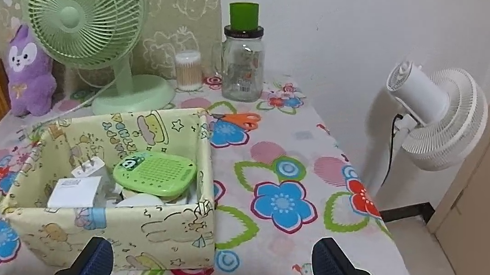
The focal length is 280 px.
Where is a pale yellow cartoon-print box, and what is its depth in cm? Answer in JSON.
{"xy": [122, 236], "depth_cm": 21.8}
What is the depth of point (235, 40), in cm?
46.6
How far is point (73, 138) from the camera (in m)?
0.328
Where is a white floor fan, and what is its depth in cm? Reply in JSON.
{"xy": [438, 122], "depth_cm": 50.7}
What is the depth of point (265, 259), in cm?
27.6
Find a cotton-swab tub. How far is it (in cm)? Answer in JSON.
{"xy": [188, 71], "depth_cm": 55.1}
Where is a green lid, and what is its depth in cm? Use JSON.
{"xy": [244, 16], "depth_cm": 43.4}
